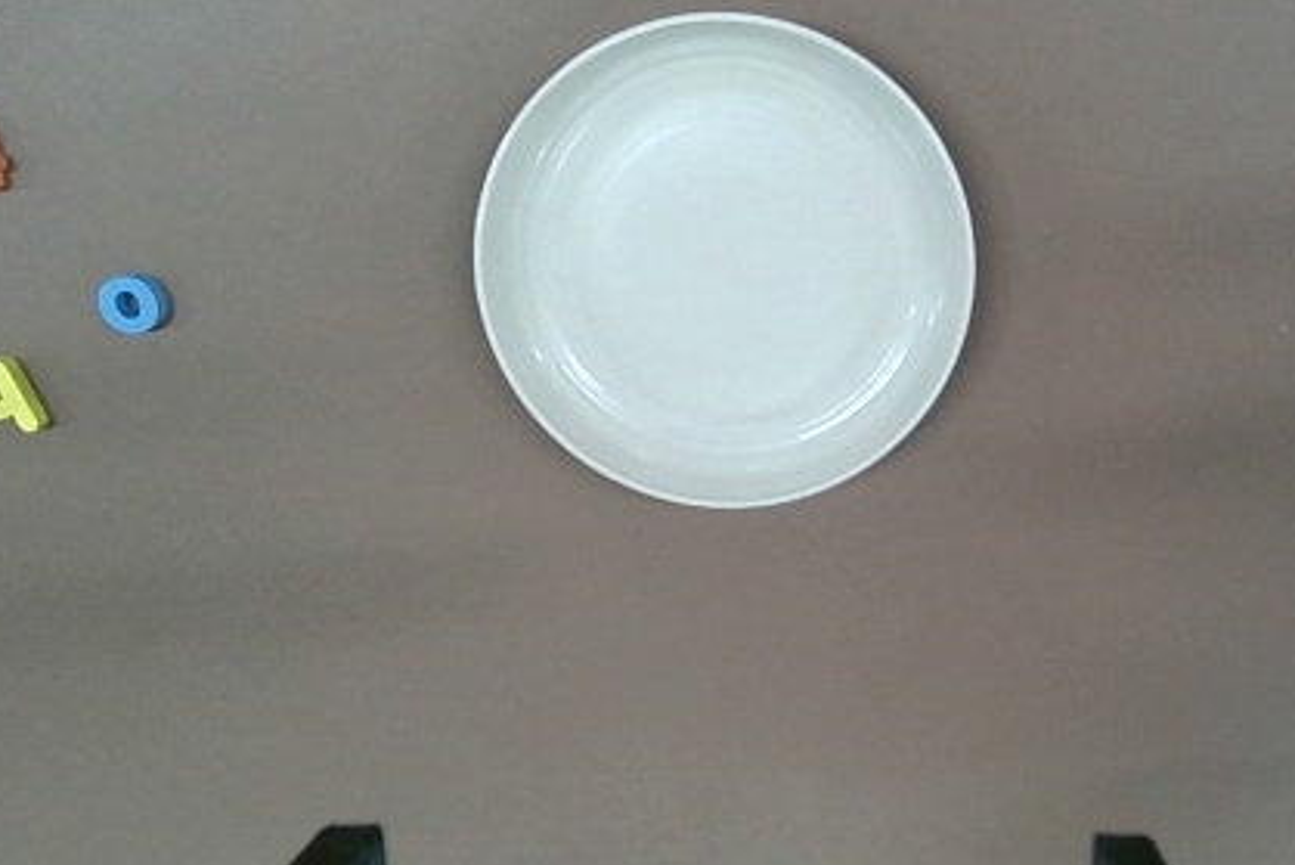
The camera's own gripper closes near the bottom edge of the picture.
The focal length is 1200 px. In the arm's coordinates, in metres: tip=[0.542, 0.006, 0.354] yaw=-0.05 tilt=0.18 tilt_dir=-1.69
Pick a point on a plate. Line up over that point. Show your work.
Plate: pixel (729, 230)
Going straight down, the gripper lands at: (804, 319)
Offset right in the image ≈ -0.030 m
Offset up in the image ≈ 0.038 m
Image right, in the arm's axes = (cos(yaw), sin(yaw)) = (cos(-0.05), sin(-0.05)) = (0.999, -0.050)
Image up, in the arm's axes = (-sin(yaw), cos(yaw)) = (0.050, 0.999)
Move = offset right × image right + offset up × image up = -0.030 × (0.999, -0.050) + 0.038 × (0.050, 0.999) = (-0.028, 0.039) m
New position = tip + move = (0.542, 0.006) + (-0.028, 0.039) = (0.514, 0.045) m
Length of the move = √((-0.028)² + 0.039²) = 0.048 m
Lined up to begin with (within 0.02 m)? 0.048 ≥ 0.02, so no
